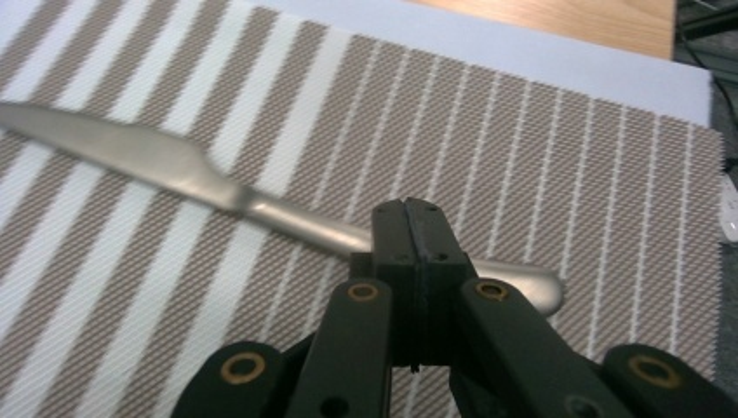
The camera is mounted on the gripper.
The estimated depth of the dull silver metal table knife seen at (199, 187) from the camera is 0.136 meters.
The vector from the dull silver metal table knife seen at (199, 187) to the surface at (173, 117) has a length of 0.033 meters.
The image puts the surface at (265, 260) at a depth of 0.129 meters.
The surface at (176, 147) appears at a camera distance of 0.141 meters.
Relative to the camera, the surface at (21, 317) sits at a depth of 0.123 meters.
The 3D distance between the surface at (21, 317) and the surface at (174, 175) comes to 0.066 meters.
